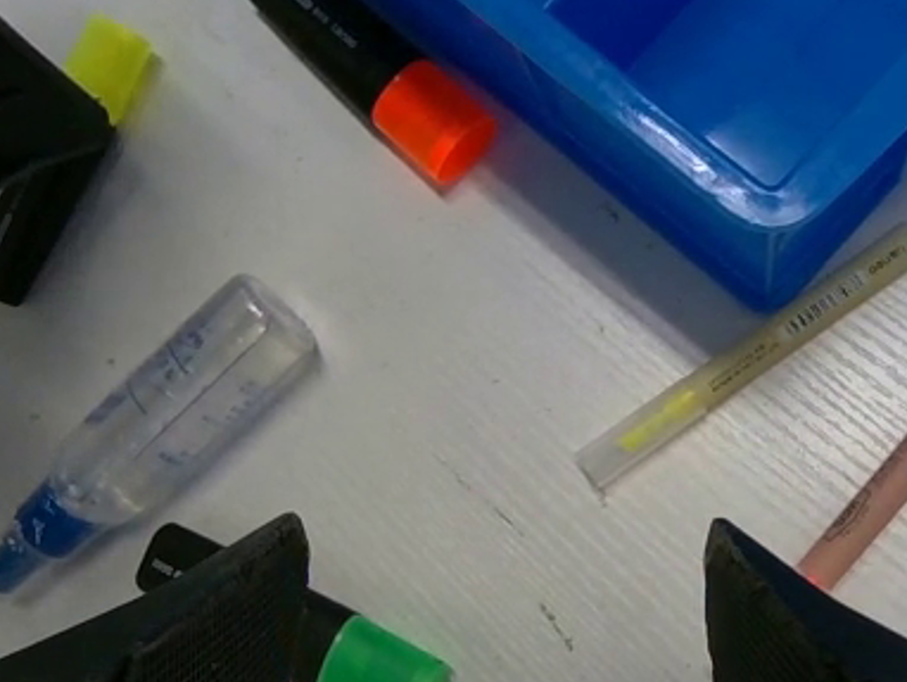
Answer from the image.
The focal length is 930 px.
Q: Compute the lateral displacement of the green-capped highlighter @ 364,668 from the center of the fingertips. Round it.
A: left: 2 inches
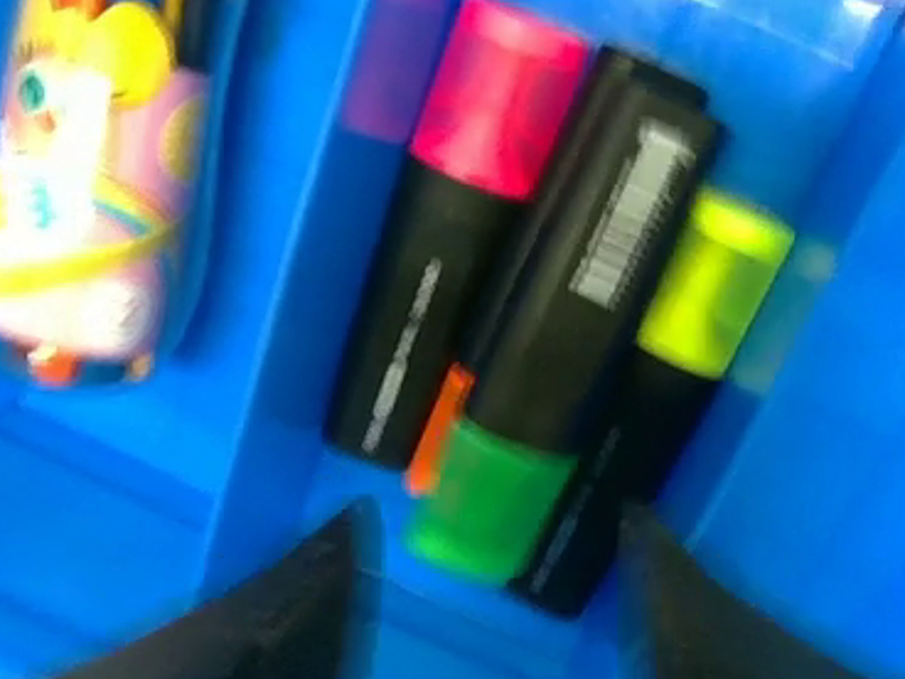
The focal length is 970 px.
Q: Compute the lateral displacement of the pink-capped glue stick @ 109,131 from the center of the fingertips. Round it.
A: left: 3 inches
